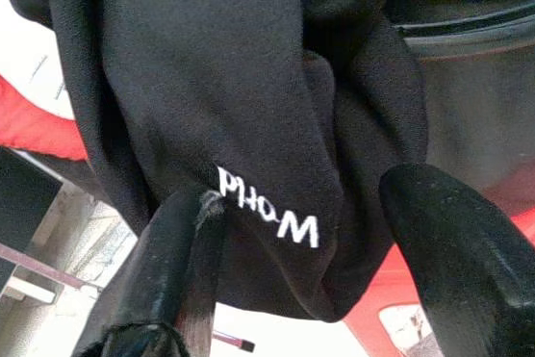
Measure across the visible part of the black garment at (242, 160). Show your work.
True size ≈ 10.2 cm
Endpoints: (90, 160), (421, 160)
Size in pixels = 421 − 90 = 331 px
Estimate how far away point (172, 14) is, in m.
0.09
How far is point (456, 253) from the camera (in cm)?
7.0
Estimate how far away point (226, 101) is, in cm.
9.1
